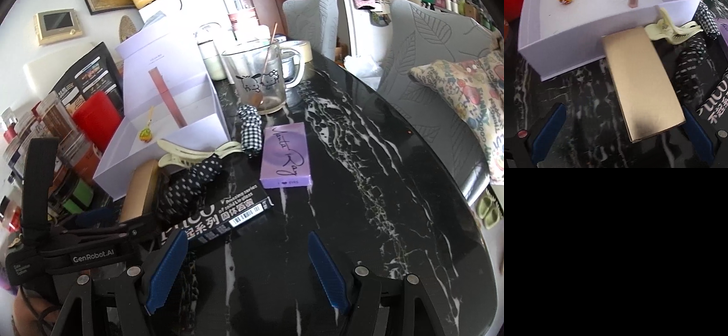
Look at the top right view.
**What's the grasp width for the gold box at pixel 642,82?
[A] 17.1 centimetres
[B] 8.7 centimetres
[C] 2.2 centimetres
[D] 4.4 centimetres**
D

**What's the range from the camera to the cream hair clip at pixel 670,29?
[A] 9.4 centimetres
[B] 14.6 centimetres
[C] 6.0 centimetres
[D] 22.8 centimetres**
B

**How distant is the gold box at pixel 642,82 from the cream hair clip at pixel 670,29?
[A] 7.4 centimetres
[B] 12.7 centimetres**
A

